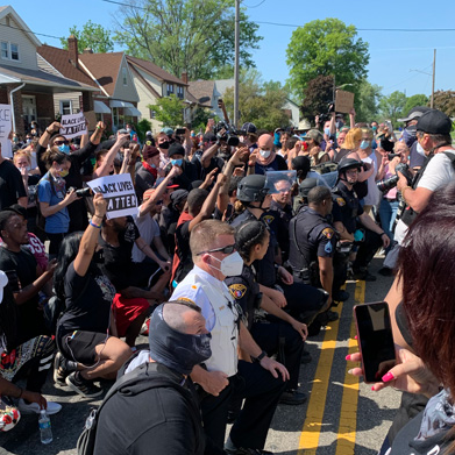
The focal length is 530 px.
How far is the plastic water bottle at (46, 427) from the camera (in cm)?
422.7
